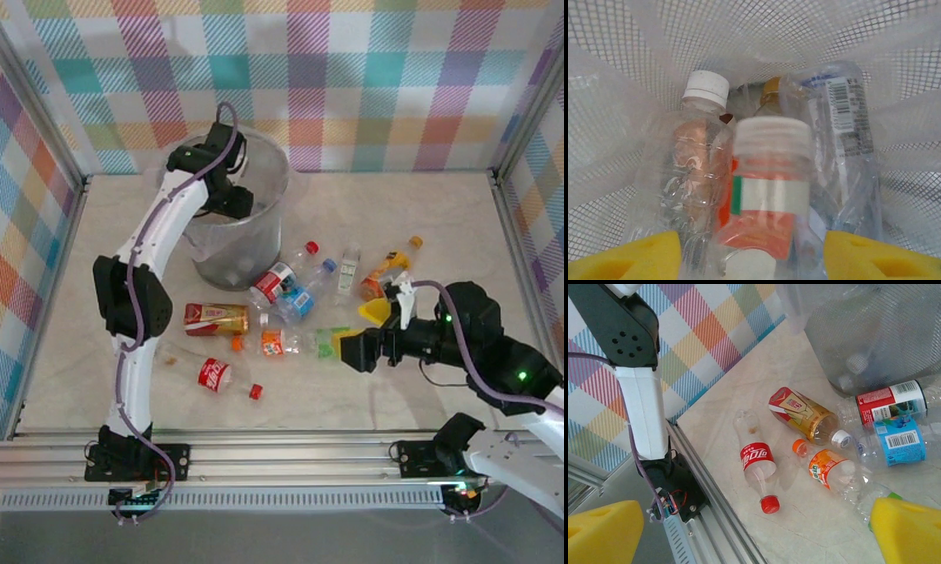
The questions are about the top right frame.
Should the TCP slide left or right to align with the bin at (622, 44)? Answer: Left.
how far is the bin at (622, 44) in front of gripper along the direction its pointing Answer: About 52 mm.
